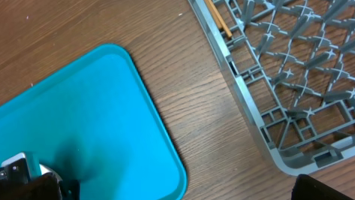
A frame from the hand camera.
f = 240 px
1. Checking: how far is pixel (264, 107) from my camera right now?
15.2 in
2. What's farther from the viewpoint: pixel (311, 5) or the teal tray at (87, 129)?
The teal tray at (87, 129)
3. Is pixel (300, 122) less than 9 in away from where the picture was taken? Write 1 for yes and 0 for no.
0
